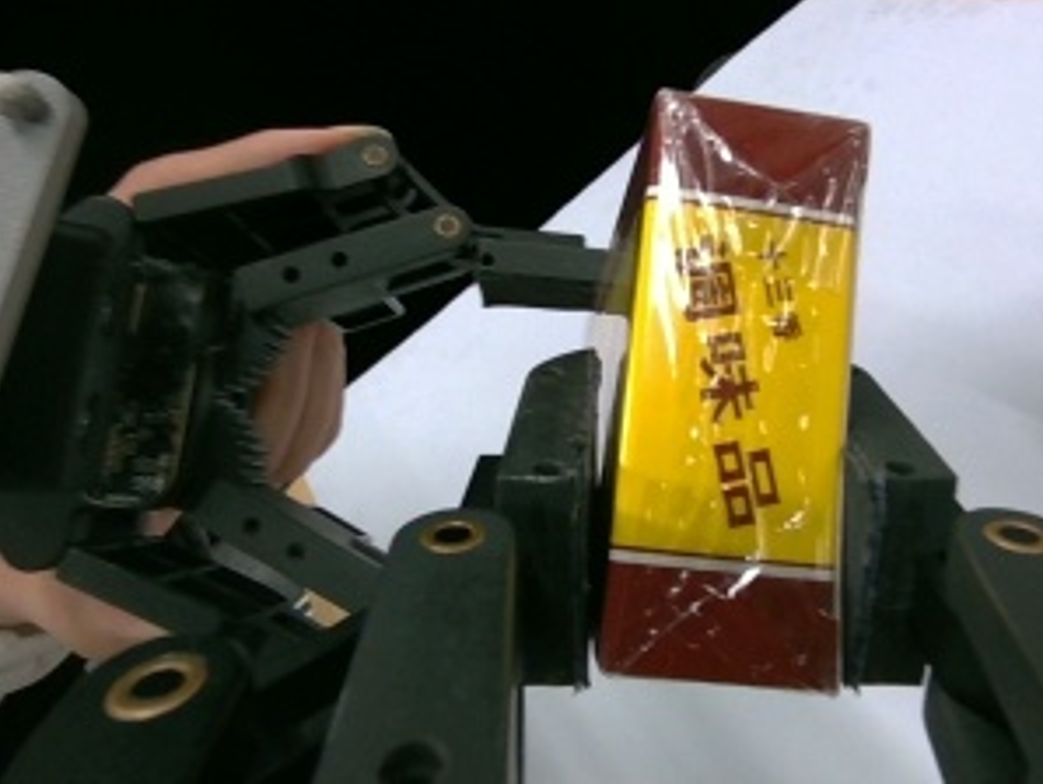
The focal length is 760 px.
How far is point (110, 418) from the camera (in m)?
0.14
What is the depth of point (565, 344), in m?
0.43
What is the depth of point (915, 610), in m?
0.08
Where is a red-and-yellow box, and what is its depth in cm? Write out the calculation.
Pixel: (736, 236)
Endpoints: (715, 681), (747, 105)
Size in the image = √((747 − 715)² + (681 − 105)²) = 577 px
Real size ≈ 6.1 cm
Depth = focal length × real size ÷ size in the image = 760 × 6.1 ÷ 577 = 8.0 cm
